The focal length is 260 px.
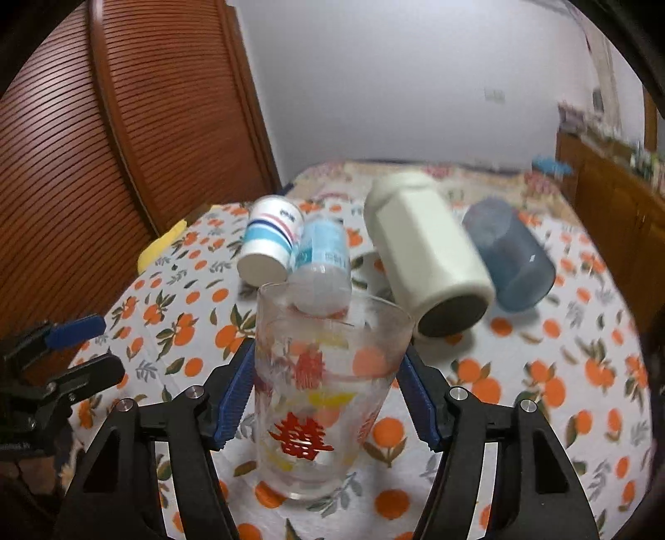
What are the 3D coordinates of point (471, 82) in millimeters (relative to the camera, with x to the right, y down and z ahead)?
(1084, -1435, 1255)

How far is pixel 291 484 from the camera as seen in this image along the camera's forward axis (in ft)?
0.309

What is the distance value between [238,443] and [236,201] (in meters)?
1.117

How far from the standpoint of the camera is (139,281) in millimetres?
331

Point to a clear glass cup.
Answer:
(320,399)

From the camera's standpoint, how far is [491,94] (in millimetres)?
1254

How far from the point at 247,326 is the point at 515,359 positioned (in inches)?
9.28

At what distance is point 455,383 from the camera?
15.4cm

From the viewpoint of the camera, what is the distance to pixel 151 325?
0.824 ft

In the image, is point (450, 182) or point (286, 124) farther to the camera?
point (286, 124)

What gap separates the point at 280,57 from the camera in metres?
1.526

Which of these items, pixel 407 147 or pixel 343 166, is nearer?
pixel 343 166

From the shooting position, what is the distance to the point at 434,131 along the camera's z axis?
5.394 feet

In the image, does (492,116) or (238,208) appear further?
(492,116)

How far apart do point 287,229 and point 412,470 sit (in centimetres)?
24.0

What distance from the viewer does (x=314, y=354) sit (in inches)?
3.04

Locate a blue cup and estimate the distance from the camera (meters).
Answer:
(511,262), 0.162 meters

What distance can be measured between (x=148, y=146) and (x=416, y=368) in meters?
0.948

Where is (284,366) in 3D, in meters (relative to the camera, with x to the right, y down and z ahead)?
(-0.014, 0.031, 0.082)
